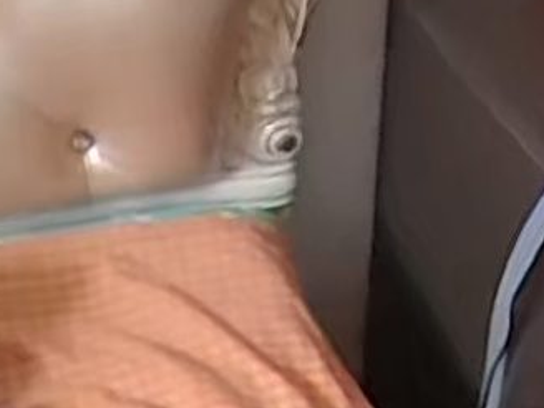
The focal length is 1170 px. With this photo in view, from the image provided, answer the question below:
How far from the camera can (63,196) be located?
1.204m

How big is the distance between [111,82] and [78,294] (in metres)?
0.204

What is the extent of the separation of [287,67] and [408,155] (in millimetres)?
281

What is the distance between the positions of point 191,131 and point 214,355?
24.7 cm

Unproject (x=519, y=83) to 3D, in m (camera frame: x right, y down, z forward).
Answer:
(0.306, -0.149, 1.418)

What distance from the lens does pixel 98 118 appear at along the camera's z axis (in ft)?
3.731

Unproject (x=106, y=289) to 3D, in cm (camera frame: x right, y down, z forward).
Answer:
(-15.7, 8.2, 113.5)

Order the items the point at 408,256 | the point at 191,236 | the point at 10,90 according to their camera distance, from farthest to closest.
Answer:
1. the point at 408,256
2. the point at 191,236
3. the point at 10,90

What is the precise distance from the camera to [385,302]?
1.473 meters

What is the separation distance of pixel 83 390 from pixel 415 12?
23.67 inches

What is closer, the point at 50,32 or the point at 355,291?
the point at 50,32

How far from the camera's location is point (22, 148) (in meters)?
1.131

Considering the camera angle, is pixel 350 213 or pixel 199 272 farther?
pixel 350 213

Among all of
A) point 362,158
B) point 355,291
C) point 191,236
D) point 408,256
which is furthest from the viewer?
point 355,291

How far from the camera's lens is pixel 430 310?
4.822 ft

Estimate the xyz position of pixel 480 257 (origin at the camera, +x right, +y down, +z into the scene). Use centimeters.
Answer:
(26.2, 6.8, 145.5)

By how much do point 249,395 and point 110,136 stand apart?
297 millimetres

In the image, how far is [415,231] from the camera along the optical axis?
1.457m

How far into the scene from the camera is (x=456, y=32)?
4.522ft

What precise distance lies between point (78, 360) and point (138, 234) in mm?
162

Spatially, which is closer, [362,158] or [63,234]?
[63,234]

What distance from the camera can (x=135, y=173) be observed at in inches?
47.77

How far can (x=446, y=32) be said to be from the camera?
1.378 metres
